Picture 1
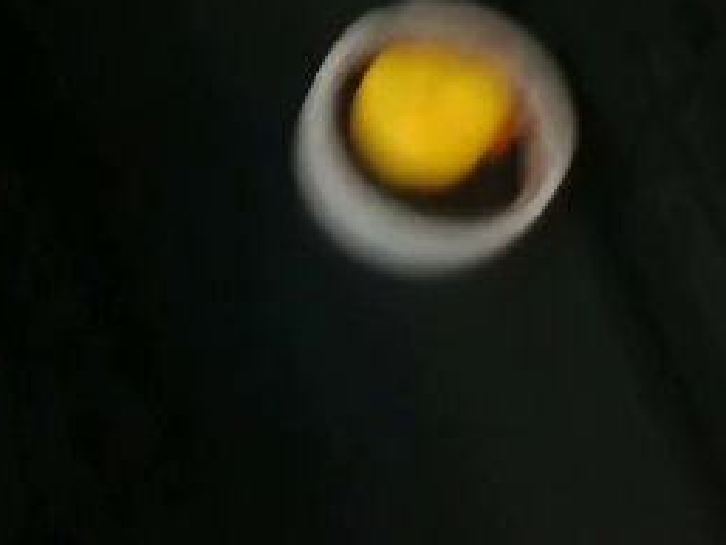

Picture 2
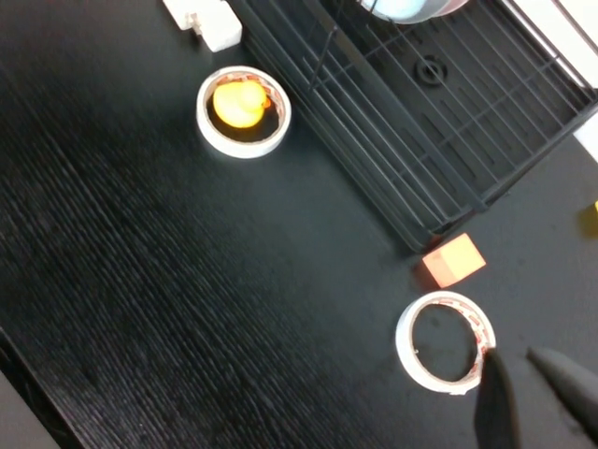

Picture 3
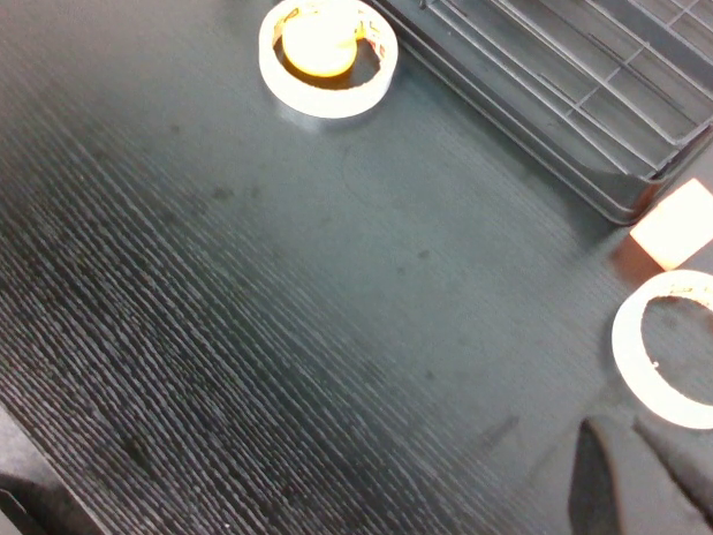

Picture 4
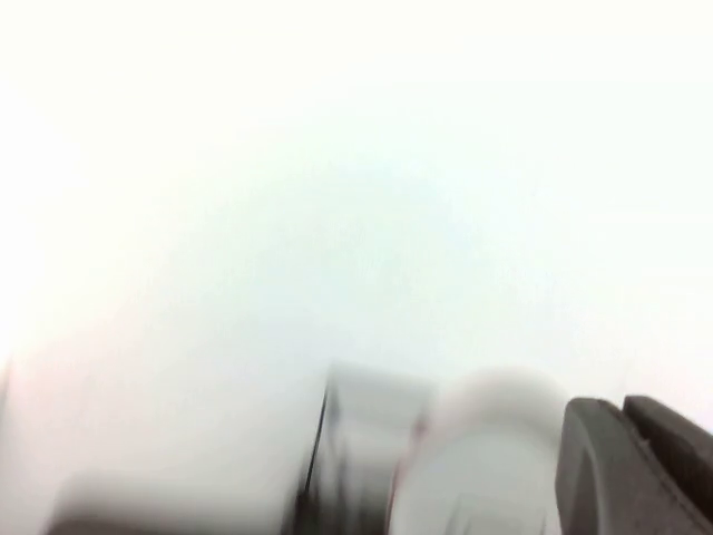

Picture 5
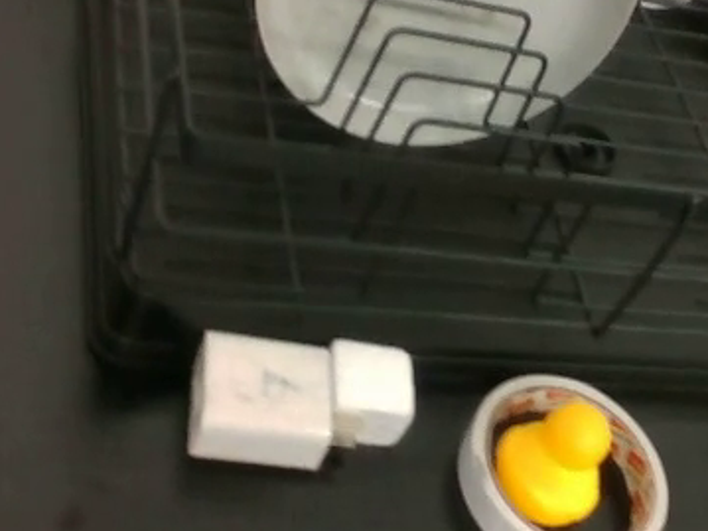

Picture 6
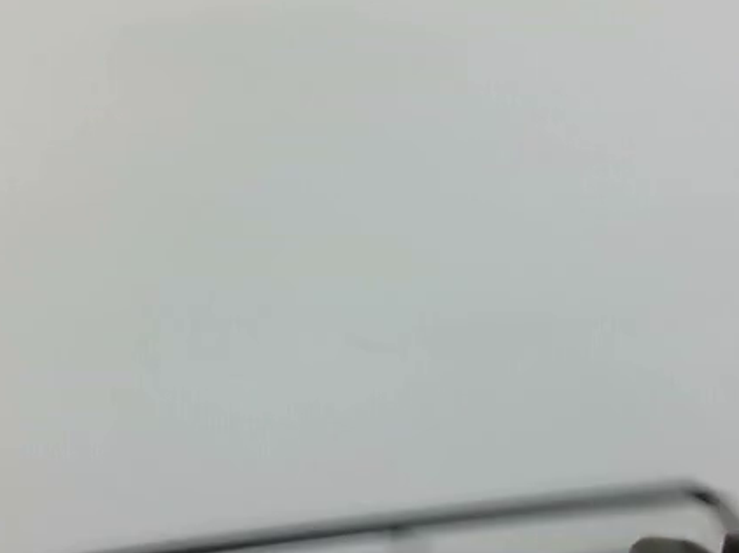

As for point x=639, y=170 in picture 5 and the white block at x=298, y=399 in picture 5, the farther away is point x=639, y=170 in picture 5.
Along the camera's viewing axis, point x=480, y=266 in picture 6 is 57.1 cm out.
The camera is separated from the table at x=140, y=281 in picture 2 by 50.8 cm.
